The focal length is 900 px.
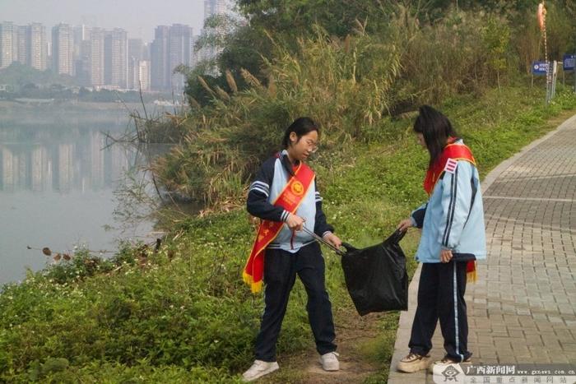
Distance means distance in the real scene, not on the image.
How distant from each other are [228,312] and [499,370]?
6.97 feet

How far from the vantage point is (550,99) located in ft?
73.7

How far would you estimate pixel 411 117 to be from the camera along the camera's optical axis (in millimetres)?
22031

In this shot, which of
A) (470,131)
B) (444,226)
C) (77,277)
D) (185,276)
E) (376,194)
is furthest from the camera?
(470,131)

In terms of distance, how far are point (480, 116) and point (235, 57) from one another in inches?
653

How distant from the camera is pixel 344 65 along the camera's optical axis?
69.4 feet

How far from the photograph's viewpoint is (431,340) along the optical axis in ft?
18.6

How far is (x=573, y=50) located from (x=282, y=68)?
11.9 metres

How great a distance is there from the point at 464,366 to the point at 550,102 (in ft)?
60.3

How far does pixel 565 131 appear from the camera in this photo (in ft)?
63.8

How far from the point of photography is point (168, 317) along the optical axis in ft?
20.7

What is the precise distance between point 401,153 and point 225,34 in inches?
932

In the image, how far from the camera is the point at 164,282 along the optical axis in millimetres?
7094

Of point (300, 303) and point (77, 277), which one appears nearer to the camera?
point (300, 303)

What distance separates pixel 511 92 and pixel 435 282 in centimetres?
1990

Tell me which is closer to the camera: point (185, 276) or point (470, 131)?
point (185, 276)

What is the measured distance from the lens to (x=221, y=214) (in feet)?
47.9

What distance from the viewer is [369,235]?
382 inches

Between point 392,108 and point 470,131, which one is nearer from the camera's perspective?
point 470,131

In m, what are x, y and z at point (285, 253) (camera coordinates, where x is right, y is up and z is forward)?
(-0.02, -0.37, 5.33)

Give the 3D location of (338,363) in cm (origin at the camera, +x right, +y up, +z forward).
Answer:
(31, -104, 546)

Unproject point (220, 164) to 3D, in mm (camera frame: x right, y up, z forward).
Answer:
(-1428, 571, 18859)

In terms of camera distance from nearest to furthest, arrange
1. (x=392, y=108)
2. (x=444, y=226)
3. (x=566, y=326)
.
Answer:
1. (x=444, y=226)
2. (x=566, y=326)
3. (x=392, y=108)
